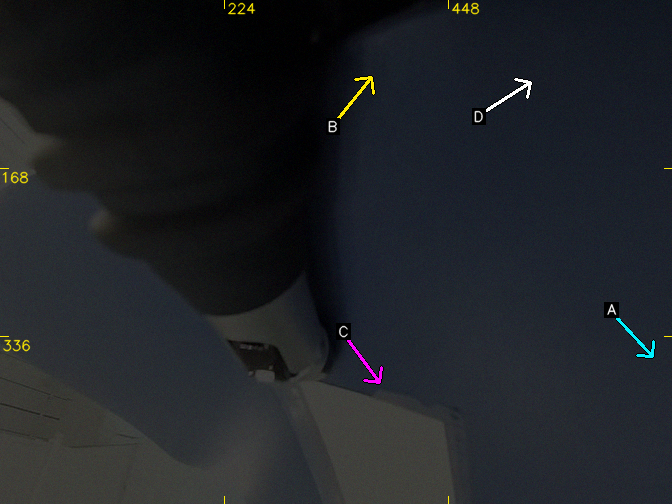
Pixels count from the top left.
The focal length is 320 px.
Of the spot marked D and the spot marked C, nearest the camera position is the spot marked D.
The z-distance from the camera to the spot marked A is 80 millimetres.
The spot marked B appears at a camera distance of 69 millimetres.
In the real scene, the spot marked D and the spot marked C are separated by 99 millimetres, point to point.
